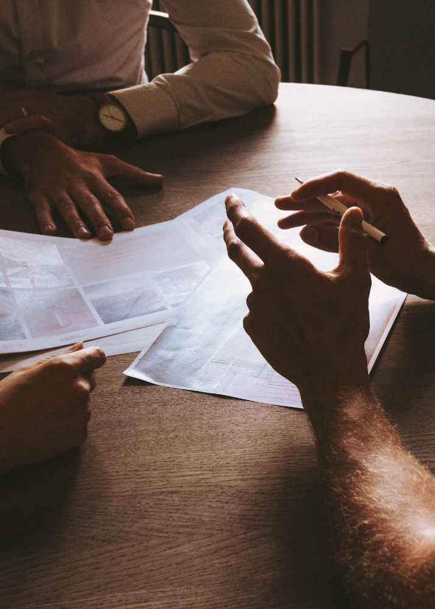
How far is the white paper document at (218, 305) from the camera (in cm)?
66.7
